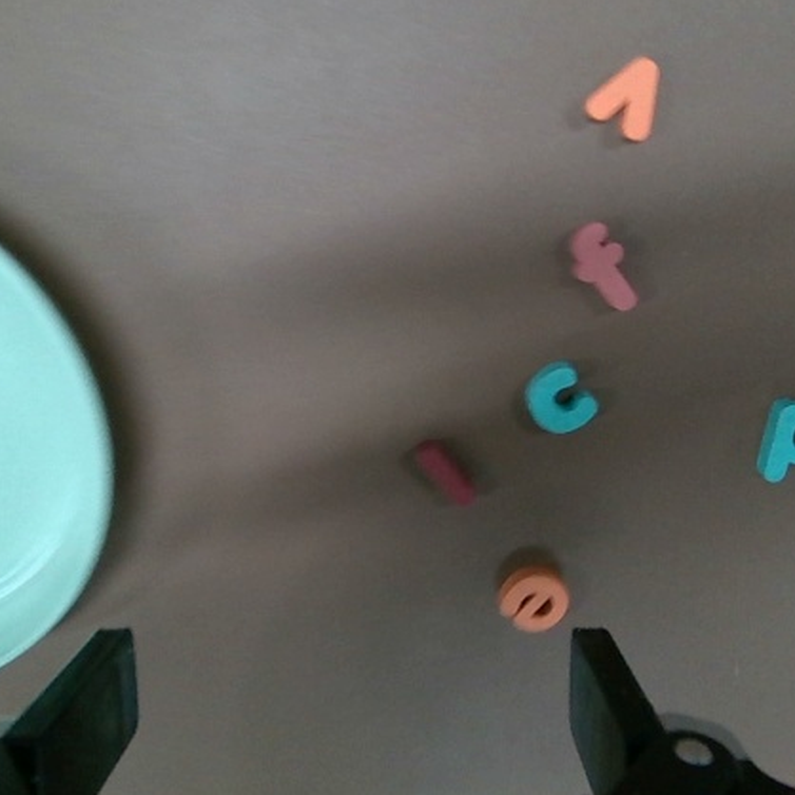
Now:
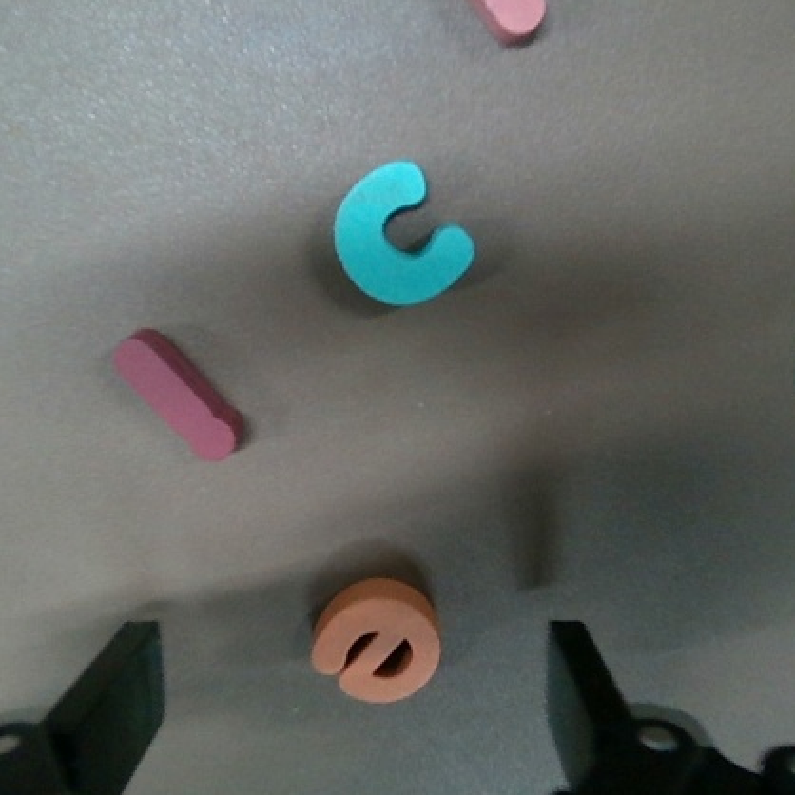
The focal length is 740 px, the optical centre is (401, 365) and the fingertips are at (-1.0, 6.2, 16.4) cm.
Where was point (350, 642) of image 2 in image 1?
[520, 600]
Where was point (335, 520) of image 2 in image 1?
[516, 534]
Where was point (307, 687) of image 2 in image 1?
[493, 623]
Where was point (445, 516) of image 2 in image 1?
[572, 532]
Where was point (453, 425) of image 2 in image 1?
[581, 486]
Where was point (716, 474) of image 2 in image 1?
[713, 512]
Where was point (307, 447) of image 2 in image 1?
[506, 498]
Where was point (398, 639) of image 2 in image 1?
[545, 597]
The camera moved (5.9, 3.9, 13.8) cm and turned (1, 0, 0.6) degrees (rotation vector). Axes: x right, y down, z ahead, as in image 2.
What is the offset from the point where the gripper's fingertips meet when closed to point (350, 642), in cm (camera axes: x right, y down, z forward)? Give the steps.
In image 1: (520, 600)
Lens distortion: small
Without the rotation = (520, 600) rotated by (-1, 0, -0.6) degrees = (523, 613)
Disparity in x = 523 - 350 = 173 px
Pixels from centre = 523 - 401 = 122 px
Depth = (focal length * move right - pixels from centre * move ahead) / disparity = (740 * 5.9 - 122 * 13.8) / 173 = (4366 - 1683.6) / 173 = 2682.4 / 173 = 15.5 cm
Right of the camera = (x - centre x) * depth / focal length = (350 - 401) * 15.5 / 740 = -1.1 cm
Down from the camera = (y - centre y) * depth / focal length = (642 - 365) * 15.5 / 740 = 5.8 cm
From the fingertips = (right, down, depth) - fingertips = (-1.1, 5.8, 15.5) - (-1.0, 6.2, 16.4) = (-0.1, -0.4, -0.9) cm
Would the fingertips close on that exact spot? yes
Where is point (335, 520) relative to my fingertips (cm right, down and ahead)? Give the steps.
In image 1: (516, 534)
Lens distortion: small
Without the rotation = (516, 534) rotated by (-1, 0, -0.6) degrees = (518, 546)
Disparity in x = 518 - 335 = 183 px
Pixels from centre = 518 - 401 = 117 px
Depth = (focal length * move right - pixels from centre * move ahead) / disparity = (740 * 5.9 - 117 * 13.8) / 183 = (4366 - 1614.6) / 183 = 2751.4 / 183 = 15.0 cm
Right of the camera = (x - centre x) * depth / focal length = (335 - 401) * 15.0 / 740 = -1.3 cm
Down from the camera = (y - centre y) * depth / focal length = (520 - 365) * 15.0 / 740 = 3.1 cm
From the fingertips = (right, down, depth) - fingertips = (-1.3, 3.1, 15.0) - (-1.0, 6.2, 16.4) = (-0.3, -3.1, -1.4) cm
Would the fingertips close on that exact spot? no
